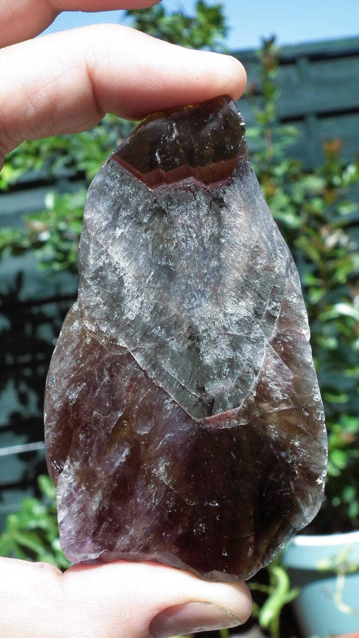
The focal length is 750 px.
To grasp the dark purple crystal located at [183, 362], what opening width is needed? Tell me briefly.
=> Close to 52 mm.
distance from camera to the dark purple crystal located at [183, 362]? Answer in a sentence.
=> I'd say 150 mm.
What's the physical length of the dark purple crystal located at [183, 362]? Tell me briefly.
=> 93 mm.
